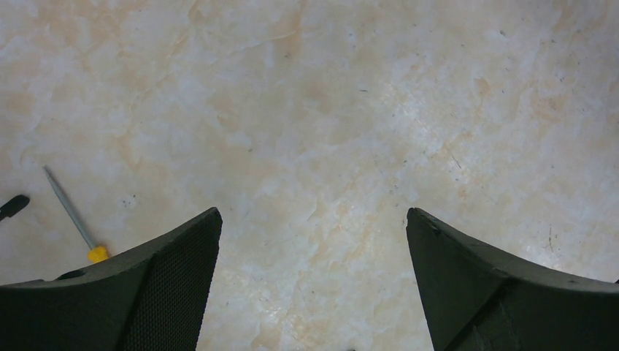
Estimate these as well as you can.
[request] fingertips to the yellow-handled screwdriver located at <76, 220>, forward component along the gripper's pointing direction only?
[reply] I'd say 8.4 centimetres.
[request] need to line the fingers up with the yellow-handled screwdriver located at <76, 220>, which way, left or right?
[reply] Easy: left.
